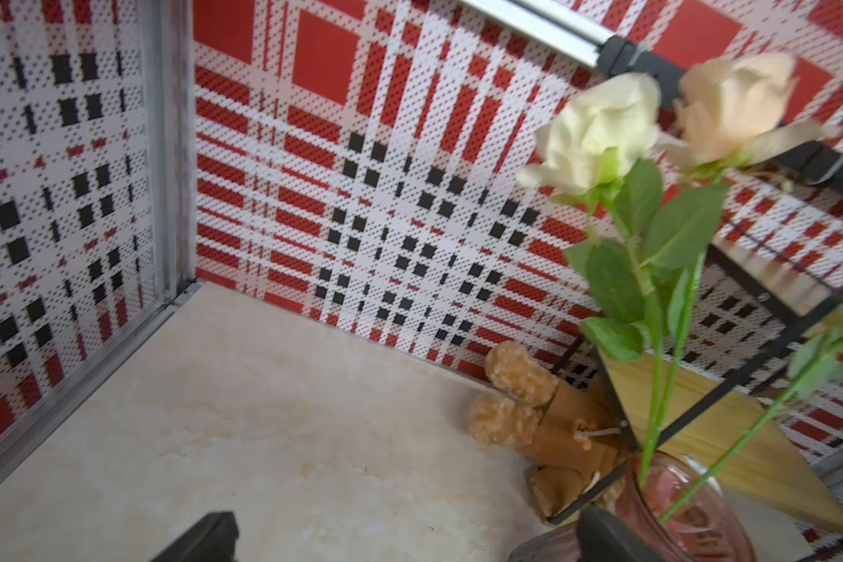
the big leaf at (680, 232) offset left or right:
156 mm right
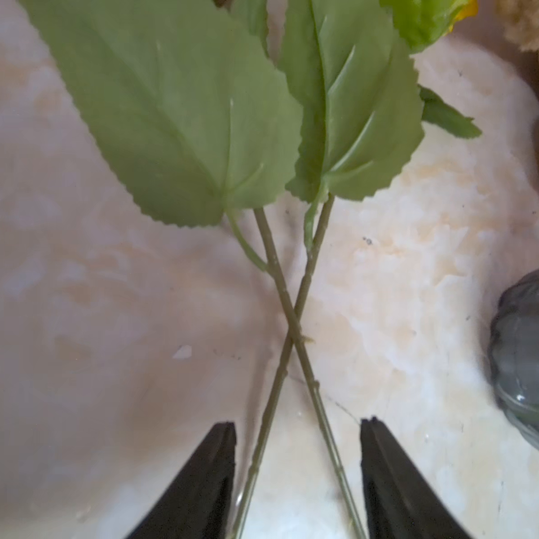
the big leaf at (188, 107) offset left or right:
34 mm left
